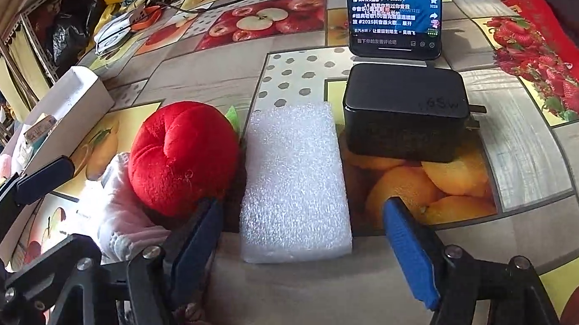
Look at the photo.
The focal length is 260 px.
- gripper aperture needed for the foam block @ (295, 216) in mm? Leave out the unit.
= 47
- Say which is nearer to the lens: the phone @ (393, 27) or the foam block @ (295, 216).
= foam block
